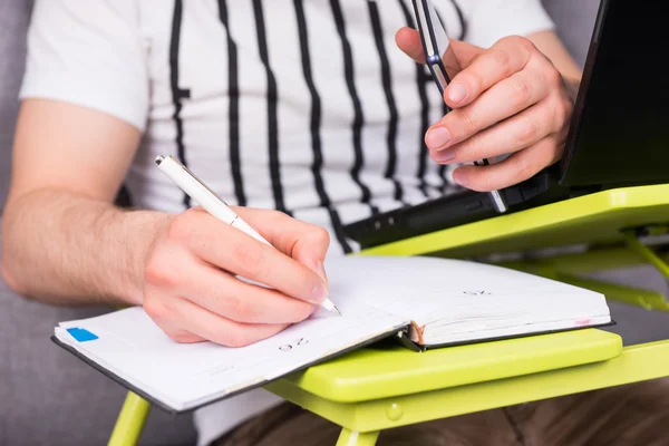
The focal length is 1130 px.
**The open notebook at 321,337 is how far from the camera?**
~57.3 centimetres.

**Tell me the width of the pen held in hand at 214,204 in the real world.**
~0.9 centimetres.

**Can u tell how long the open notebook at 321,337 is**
~28.8 centimetres.

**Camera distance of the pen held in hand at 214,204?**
~59.8 centimetres.

